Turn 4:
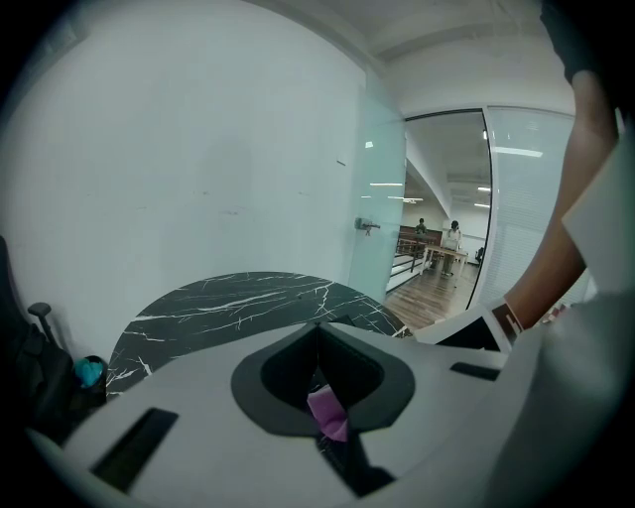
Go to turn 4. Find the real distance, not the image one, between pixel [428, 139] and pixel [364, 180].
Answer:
Best guess: 2.265 m.
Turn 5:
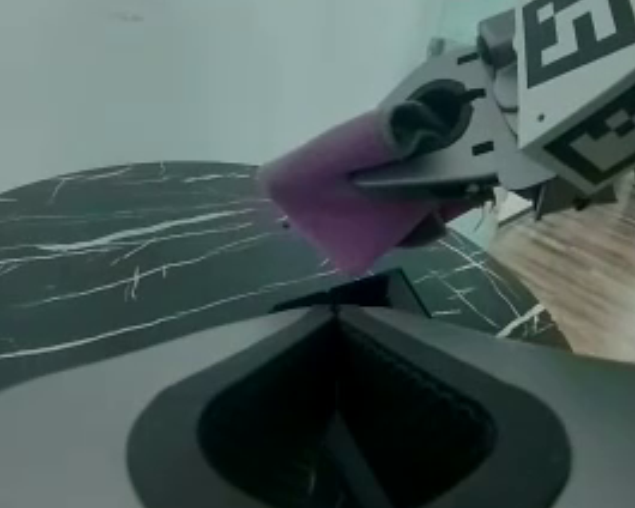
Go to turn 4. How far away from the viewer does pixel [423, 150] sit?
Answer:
Depth: 2.051 m.
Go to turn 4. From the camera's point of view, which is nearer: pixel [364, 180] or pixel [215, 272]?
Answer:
Pixel [215, 272], by the look of it.
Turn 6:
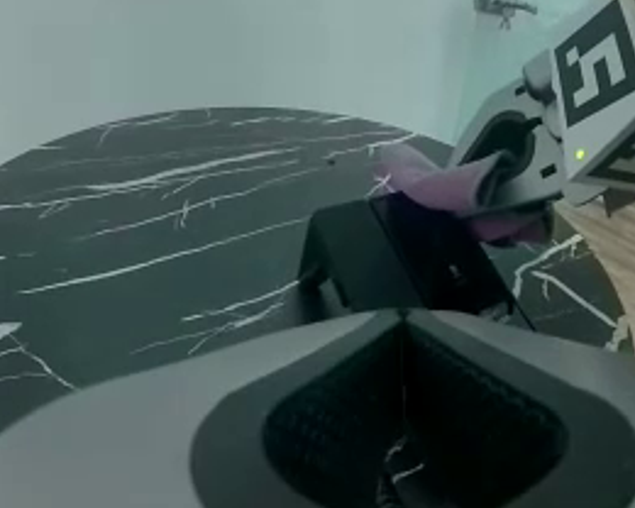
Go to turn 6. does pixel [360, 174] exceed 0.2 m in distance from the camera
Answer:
Yes.
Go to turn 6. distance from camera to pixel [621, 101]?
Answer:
That's 0.116 m.
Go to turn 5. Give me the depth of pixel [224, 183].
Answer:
Somewhere near 0.653 m.
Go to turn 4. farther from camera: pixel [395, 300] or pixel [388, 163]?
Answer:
Pixel [395, 300] is deeper.
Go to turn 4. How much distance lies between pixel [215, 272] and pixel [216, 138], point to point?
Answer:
I get 0.609 m.
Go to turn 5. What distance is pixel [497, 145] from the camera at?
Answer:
Roughly 0.166 m from the viewpoint.
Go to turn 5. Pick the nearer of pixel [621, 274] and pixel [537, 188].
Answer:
Pixel [537, 188] is closer to the camera.
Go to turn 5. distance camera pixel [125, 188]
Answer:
It's about 0.572 m away.
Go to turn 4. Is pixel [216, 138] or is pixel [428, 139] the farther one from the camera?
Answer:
Farther: pixel [428, 139]
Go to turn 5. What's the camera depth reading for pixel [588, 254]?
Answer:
Close to 2.168 m.
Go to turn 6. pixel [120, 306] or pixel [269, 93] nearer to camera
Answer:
The nearer one is pixel [120, 306].
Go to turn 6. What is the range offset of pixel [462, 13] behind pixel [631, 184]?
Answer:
Roughly 0.678 m.
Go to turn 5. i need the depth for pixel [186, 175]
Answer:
Depth: 0.653 m.
